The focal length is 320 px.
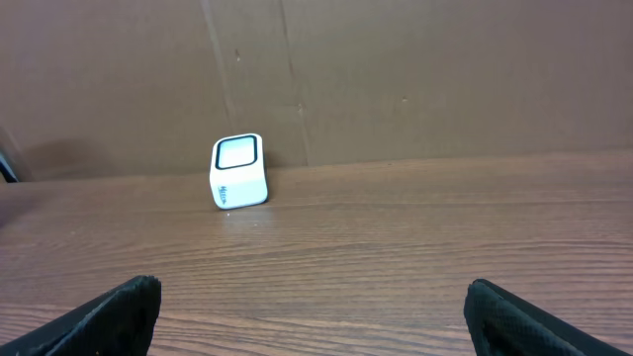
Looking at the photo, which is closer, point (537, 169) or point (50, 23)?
point (537, 169)

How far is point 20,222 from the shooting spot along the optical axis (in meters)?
0.606

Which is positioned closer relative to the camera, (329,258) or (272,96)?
(329,258)

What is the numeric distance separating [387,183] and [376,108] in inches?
5.79

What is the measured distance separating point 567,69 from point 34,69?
102.9cm

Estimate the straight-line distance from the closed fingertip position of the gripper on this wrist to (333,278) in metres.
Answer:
0.279

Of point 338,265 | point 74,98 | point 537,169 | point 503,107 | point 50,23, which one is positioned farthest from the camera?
point 74,98

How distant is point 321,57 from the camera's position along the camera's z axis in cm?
57.0

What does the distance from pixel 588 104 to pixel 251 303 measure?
611mm

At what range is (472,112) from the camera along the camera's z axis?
567 mm

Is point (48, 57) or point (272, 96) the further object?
point (48, 57)

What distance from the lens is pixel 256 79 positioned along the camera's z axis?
609 mm

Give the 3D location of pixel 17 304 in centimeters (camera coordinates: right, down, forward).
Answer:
(-36.8, 15.8, 39.6)

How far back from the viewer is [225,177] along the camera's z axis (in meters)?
0.511

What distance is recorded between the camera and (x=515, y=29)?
49.7 cm

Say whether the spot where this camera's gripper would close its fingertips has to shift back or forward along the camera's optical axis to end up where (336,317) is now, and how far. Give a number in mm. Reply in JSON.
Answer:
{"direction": "forward", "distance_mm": 217}

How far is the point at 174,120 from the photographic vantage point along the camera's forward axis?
2.234ft

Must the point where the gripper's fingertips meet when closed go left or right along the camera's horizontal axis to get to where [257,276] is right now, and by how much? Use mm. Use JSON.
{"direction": "left", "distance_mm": 67}

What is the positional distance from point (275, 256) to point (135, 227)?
0.888 ft

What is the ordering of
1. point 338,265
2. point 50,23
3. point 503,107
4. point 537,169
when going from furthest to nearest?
point 50,23
point 503,107
point 537,169
point 338,265

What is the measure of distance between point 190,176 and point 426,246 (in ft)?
1.691

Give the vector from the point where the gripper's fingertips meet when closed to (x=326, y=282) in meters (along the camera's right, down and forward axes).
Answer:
(0.015, 0.082, 0.261)

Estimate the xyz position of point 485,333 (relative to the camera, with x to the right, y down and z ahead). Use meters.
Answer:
(0.046, 0.042, 0.085)

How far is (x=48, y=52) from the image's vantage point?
2.174 feet

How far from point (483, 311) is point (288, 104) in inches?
22.45

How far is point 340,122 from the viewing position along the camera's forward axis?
61.8 cm

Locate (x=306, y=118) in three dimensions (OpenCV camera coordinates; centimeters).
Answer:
(-1.5, -11.4, 62.7)
